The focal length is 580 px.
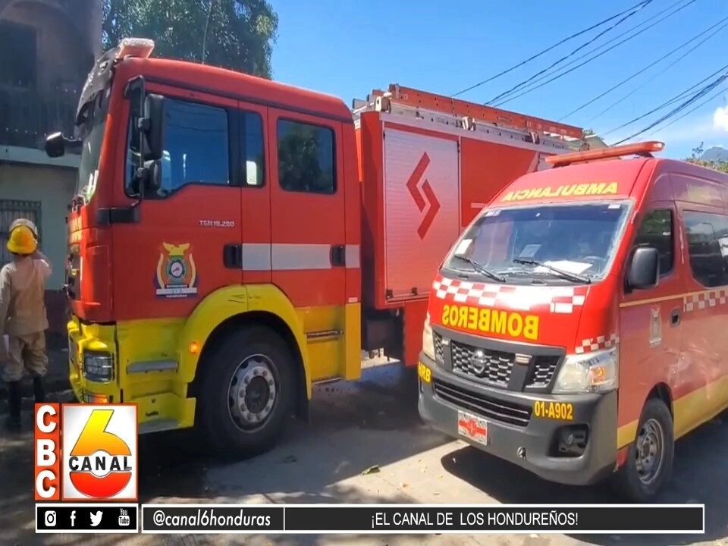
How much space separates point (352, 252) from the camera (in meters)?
5.82

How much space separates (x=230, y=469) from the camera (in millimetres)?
4891

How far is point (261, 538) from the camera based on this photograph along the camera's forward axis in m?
3.85

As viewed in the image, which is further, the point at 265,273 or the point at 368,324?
the point at 368,324

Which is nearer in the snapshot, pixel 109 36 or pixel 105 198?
pixel 105 198

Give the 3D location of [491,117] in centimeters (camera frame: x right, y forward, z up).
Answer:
(165, 752, 202)

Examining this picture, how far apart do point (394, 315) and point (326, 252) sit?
4.29ft

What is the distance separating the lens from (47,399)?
23.3ft

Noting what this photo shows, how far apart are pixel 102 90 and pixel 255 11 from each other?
1403 centimetres

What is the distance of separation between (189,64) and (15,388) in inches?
155

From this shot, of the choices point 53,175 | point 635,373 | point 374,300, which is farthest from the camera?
point 53,175

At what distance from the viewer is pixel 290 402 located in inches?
212

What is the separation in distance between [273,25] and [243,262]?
1465cm

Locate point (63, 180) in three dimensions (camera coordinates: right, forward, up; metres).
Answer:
(-5.49, 10.55, 1.70)

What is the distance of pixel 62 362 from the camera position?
8719mm

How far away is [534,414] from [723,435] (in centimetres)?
333

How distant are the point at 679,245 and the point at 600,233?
832mm

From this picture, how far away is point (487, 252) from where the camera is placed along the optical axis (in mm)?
4766

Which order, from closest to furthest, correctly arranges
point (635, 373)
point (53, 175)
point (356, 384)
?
point (635, 373) < point (356, 384) < point (53, 175)

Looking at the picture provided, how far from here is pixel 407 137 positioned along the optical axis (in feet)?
20.6

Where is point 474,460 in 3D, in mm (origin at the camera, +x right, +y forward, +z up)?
(962, 5039, -1636)

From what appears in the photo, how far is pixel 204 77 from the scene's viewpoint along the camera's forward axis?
15.8 ft

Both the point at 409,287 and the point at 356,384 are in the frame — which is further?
the point at 356,384
